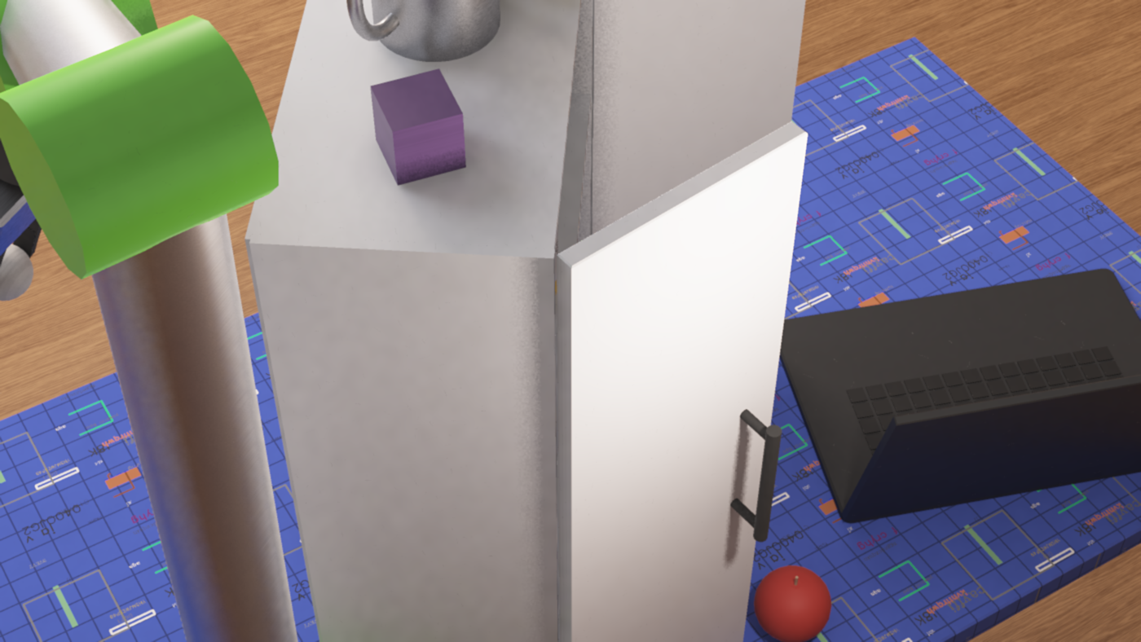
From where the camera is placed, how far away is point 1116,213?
9.797 ft

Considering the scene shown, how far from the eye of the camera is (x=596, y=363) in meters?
1.14

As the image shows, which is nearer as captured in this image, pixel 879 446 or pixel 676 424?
pixel 676 424

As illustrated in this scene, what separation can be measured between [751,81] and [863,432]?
0.38 metres

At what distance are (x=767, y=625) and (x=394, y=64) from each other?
63.5cm

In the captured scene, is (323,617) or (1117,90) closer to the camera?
(323,617)

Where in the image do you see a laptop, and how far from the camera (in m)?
[966, 365], 1.787 m

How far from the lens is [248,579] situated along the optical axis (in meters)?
1.09

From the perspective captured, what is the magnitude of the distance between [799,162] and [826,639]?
1.919 ft

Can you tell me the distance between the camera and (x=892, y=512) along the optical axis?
167.3cm

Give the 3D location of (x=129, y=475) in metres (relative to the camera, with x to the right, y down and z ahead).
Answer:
(-0.405, 0.142, 1.714)

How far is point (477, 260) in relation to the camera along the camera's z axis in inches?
42.06

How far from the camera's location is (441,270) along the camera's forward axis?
1077 mm

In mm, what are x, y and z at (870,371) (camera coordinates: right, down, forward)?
(286, 48, 1782)

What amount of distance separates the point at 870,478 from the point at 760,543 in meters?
0.14

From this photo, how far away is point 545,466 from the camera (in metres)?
1.21

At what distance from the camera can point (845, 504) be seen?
1677 mm
